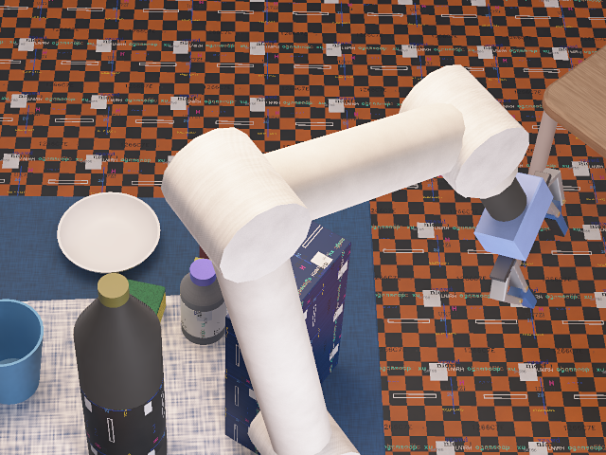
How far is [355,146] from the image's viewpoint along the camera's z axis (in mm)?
1235

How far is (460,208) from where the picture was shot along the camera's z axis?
2.994 metres

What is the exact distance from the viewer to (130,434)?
1.590 meters

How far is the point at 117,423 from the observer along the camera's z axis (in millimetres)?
1569

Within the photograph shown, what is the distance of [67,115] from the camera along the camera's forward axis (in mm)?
3102

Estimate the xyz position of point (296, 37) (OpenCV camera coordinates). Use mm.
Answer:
(-13, -411, 3273)

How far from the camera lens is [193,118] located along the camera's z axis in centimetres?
311.1

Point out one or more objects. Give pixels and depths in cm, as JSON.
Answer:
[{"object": "bottle", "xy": [121, 373], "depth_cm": 149.6}]

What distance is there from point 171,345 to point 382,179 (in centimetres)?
60.7

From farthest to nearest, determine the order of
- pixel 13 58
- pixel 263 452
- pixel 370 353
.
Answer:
1. pixel 13 58
2. pixel 370 353
3. pixel 263 452

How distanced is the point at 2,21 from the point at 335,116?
0.760 metres

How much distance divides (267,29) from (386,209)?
21.73 inches

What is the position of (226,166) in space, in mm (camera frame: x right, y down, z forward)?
(-58, -46, 1146)

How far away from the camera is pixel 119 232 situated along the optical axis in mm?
1885

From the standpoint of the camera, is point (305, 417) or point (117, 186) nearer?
point (305, 417)

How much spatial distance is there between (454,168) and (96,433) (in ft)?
1.718

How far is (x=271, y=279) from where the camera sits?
122.1cm

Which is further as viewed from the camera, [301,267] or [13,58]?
[13,58]
